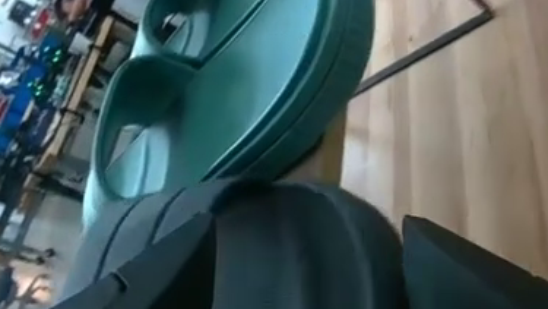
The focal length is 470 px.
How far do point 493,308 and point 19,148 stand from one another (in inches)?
131.78

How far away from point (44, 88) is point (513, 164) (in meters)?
3.274

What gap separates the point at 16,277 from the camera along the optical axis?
293.7 cm

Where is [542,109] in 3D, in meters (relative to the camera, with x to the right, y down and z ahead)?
(0.164, -0.028, 0.287)

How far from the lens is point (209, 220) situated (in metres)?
0.102

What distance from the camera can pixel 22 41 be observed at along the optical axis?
10.179 feet

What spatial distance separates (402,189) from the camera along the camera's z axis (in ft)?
1.178

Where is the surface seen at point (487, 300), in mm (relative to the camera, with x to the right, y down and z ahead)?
(31, 21, 68)

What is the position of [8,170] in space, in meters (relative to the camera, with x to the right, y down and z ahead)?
(-1.667, 0.100, 2.947)

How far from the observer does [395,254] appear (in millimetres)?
109

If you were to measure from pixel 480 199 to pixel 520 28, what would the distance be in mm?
125

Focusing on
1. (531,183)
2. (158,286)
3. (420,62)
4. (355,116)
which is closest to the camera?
(158,286)

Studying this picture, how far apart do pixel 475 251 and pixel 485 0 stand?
1.107 feet

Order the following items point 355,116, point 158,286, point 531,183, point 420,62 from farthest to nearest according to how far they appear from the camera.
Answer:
1. point 355,116
2. point 420,62
3. point 531,183
4. point 158,286

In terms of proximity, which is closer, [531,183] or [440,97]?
[531,183]

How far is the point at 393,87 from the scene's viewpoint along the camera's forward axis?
0.417 metres

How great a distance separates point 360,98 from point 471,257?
38.5cm

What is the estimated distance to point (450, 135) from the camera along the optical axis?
0.340 meters

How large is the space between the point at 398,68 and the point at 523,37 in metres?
0.117

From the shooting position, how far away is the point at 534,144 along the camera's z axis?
282mm

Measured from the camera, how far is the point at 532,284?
7.0 centimetres

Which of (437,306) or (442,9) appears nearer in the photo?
(437,306)
